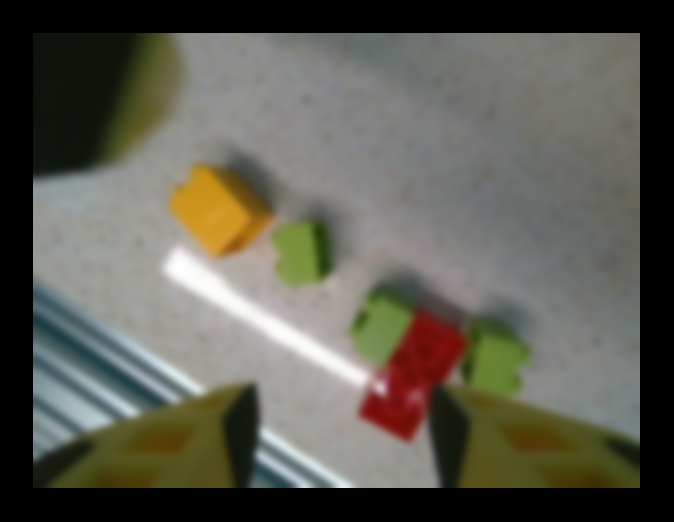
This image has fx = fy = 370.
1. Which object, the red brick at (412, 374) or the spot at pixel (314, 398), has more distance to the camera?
spot at pixel (314, 398)
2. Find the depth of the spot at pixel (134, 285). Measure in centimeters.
24.1
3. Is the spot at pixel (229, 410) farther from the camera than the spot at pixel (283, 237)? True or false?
False.
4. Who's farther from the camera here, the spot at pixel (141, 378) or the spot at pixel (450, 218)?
spot at pixel (141, 378)
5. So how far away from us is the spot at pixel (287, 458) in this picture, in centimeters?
24.2
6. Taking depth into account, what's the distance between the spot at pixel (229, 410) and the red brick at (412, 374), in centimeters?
13.6
